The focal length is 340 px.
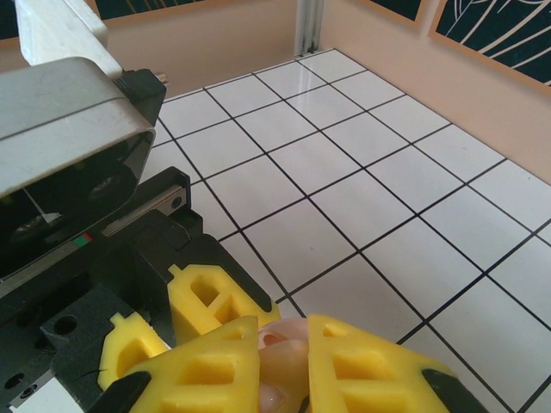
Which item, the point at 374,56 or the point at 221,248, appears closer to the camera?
the point at 221,248

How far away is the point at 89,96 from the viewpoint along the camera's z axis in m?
0.069

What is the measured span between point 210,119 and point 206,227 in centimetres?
21.6

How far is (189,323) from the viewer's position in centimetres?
11.5

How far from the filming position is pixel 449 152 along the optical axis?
1.665ft

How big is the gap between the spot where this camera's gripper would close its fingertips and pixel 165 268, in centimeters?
4.8

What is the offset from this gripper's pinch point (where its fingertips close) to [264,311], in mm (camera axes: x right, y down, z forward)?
(-6, 2, 31)

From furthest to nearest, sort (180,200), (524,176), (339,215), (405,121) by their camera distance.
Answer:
(405,121)
(524,176)
(339,215)
(180,200)

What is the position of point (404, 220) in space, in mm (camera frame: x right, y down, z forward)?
(161, 13, 423)

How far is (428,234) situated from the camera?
410 millimetres

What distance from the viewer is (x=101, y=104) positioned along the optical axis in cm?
7.0

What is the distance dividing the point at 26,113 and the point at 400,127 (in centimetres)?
55.3

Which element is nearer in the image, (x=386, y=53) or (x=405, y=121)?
(x=405, y=121)

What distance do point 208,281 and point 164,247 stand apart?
0.020 metres

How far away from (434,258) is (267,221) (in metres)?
0.199

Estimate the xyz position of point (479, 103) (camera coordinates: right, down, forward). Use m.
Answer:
(0.307, -0.160, 0.507)

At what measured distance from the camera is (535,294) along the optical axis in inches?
14.26

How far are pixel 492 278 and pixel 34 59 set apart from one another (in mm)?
432

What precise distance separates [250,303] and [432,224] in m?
0.360

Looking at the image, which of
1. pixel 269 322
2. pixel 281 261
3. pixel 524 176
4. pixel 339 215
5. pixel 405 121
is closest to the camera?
pixel 269 322

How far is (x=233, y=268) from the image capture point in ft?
0.419

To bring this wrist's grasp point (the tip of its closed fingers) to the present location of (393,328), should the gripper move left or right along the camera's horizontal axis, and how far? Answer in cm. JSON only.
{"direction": "right", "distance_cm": 11.6}

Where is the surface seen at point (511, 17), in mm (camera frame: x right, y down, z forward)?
(301, -245, 429)

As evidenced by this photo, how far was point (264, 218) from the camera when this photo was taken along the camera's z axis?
42.0 centimetres

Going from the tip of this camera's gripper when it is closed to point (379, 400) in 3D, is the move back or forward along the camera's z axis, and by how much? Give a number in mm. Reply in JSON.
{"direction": "back", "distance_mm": 36}

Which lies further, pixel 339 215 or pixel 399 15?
pixel 399 15

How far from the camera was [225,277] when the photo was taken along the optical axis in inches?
4.87
